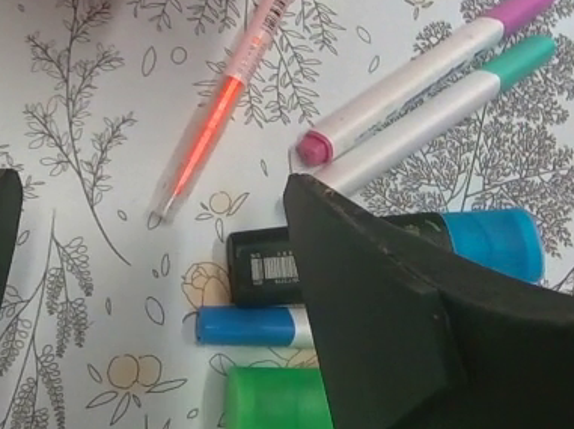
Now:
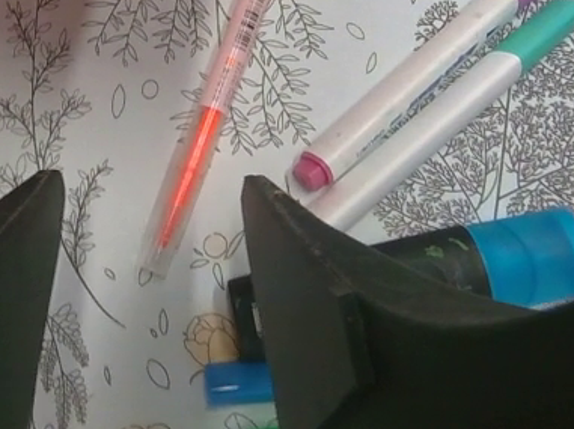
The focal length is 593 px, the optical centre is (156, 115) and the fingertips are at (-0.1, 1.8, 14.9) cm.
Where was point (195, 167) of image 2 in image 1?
[213, 129]
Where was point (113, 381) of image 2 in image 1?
[113, 312]
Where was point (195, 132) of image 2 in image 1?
[216, 99]
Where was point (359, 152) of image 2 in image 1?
[356, 138]
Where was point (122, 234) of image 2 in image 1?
[138, 180]
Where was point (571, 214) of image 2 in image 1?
[527, 217]
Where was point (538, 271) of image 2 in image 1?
[494, 259]
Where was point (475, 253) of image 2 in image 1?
[446, 236]
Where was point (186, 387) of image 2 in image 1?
[178, 325]
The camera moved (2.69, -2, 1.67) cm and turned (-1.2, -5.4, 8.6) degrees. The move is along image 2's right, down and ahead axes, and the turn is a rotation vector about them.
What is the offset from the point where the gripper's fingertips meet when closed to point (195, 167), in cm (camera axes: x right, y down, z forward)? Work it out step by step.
Match in image 1: (213, 129)
Lens distortion: small
Corrected for the turn = (213, 129) rotated by (1.2, 5.4, -8.6) degrees = (270, 104)
Parallax in x = 270 − 195 = 75 px
Pixels from centre = 270 − 156 = 114 px
Depth = (focal length × move right − pixels from centre × move ahead) ÷ parallax = (593 × 2.69 − 114 × 1.67) ÷ 75 = (1595.17 − 190.38) ÷ 75 = 1404.79 ÷ 75 = 18.7 cm
Right of the camera = (x − centre x) × depth ÷ focal length = (195 − 156) × 18.7 ÷ 593 = 1.2 cm
Down from the camera = (y − centre y) × depth ÷ focal length = (167 − 115) × 18.7 ÷ 593 = 1.6 cm
Offset = (right, down, depth) − fingertips = (1.2, 1.6, 18.7) − (-0.1, 1.8, 14.9) = (1.3, -0.2, 3.8) cm
Between the fingers? no
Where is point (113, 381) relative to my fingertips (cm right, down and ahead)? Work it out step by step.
Match in image 1: (113, 312)
Lens distortion: small
Corrected for the turn = (113, 312) rotated by (1.2, 5.4, -8.6) degrees = (198, 298)
Parallax in x = 198 − 113 = 85 px
Pixels from centre = 198 − 156 = 42 px
Depth = (focal length × move right − pixels from centre × move ahead) ÷ parallax = (593 × 2.69 − 42 × 1.67) ÷ 85 = (1595.17 − 70.14) ÷ 85 = 1525.03 ÷ 85 = 17.9 cm
Right of the camera = (x − centre x) × depth ÷ focal length = (113 − 156) × 17.9 ÷ 593 = -1.3 cm
Down from the camera = (y − centre y) × depth ÷ focal length = (381 − 115) × 17.9 ÷ 593 = 8.0 cm
Offset = (right, down, depth) − fingertips = (-1.3, 8.0, 17.9) − (-0.1, 1.8, 14.9) = (-1.2, 6.2, 3.0) cm
Between the fingers? no
